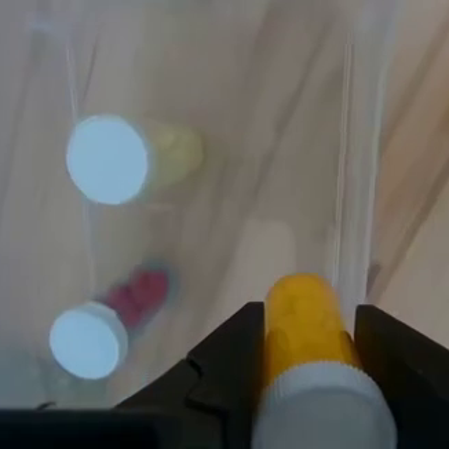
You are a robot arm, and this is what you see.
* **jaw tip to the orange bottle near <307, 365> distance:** 3.6 cm
